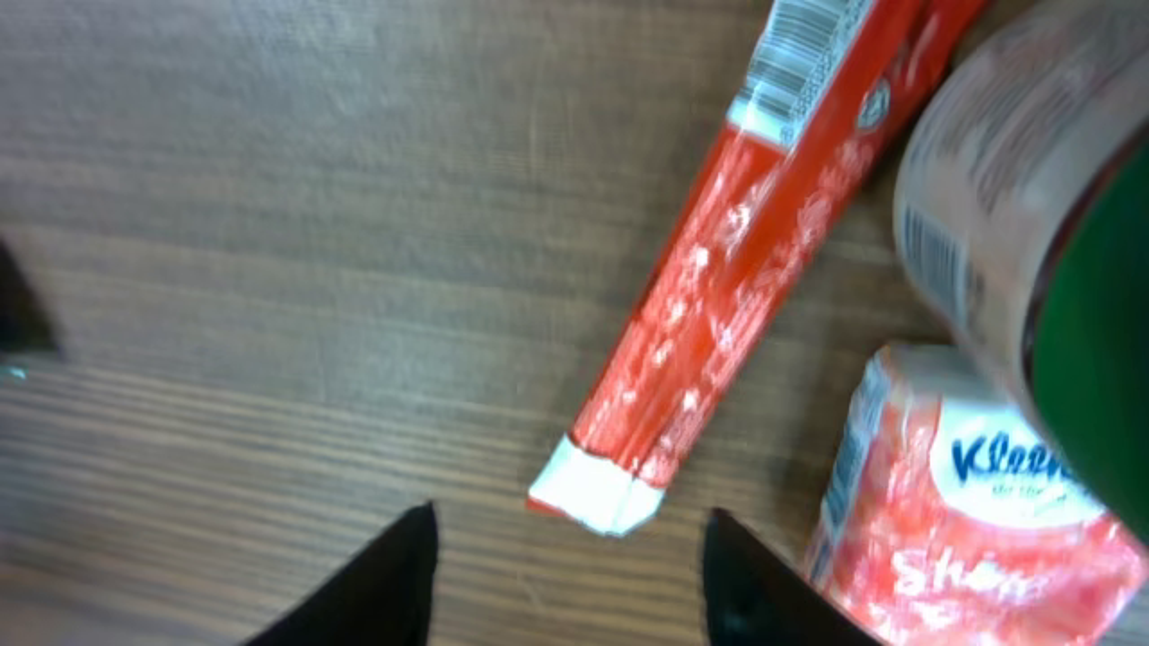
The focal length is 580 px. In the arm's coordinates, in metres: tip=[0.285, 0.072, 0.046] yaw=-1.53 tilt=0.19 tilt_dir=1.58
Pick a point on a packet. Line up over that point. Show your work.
Packet: at (972, 553)
Spot straight below the gripper: (606, 393)
Error right in the image ~ 0.076 m
Error up in the image ~ -0.019 m
Image right, in the arm's axes = (cos(yaw), sin(yaw)) = (cos(-1.53), sin(-1.53)) = (0.041, -0.999)
Image up, in the arm's axes = (-sin(yaw), cos(yaw)) = (0.999, 0.041)
Move = error right * image right + error up * image up = 0.076 * (0.041, -0.999) + (-0.019) * (0.999, 0.041) = (-0.016, -0.077) m
Target = tip + move = (0.285, 0.072) + (-0.016, -0.077) = (0.269, -0.005) m
Distance to move = sqrt((-0.016)**2 + (-0.077)**2) = 0.079 m
Lined up to begin with (within 0.02 m)? 0.079 >= 0.02, so no
